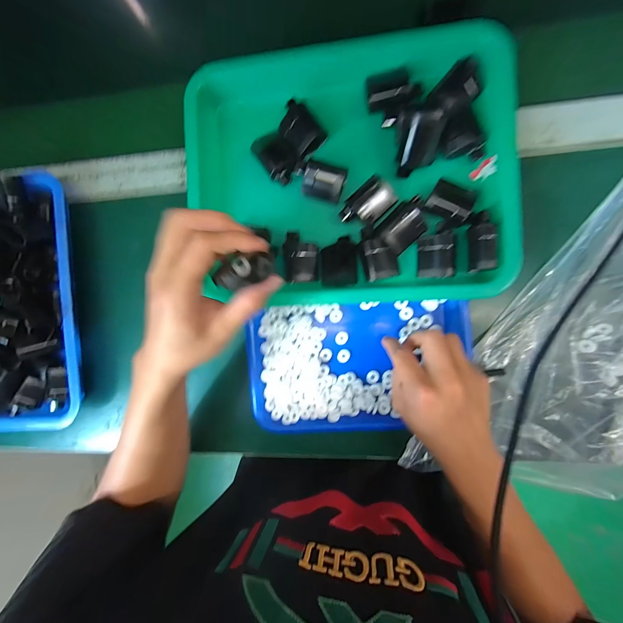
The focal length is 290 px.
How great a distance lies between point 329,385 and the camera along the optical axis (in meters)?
0.345

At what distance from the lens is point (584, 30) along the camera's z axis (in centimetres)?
33.6

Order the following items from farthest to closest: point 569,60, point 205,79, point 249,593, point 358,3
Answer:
1. point 358,3
2. point 569,60
3. point 205,79
4. point 249,593

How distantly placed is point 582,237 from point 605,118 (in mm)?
143

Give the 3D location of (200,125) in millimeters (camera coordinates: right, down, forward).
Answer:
(-121, -203, 317)

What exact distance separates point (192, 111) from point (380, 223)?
23.7 centimetres

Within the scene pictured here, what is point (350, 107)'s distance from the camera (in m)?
0.321

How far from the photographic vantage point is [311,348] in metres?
0.351

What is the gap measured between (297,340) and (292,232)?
12.6 cm

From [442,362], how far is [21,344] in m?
0.487

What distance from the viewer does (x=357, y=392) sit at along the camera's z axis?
1.120 feet

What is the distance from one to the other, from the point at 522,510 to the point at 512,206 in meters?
0.288

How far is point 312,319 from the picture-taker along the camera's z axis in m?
0.352

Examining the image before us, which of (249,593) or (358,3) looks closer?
(249,593)

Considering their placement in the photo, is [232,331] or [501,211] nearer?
[232,331]

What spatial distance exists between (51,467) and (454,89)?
1362 millimetres

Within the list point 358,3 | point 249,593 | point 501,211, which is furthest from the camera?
point 358,3

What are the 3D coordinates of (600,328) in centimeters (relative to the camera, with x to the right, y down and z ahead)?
(30.5, 1.8, 30.6)

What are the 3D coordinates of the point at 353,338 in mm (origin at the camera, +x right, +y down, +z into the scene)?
(50, 32, 346)

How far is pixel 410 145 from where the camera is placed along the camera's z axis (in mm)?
284

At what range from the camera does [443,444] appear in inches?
10.07

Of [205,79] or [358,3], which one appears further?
[358,3]

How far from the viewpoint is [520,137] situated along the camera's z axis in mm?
331
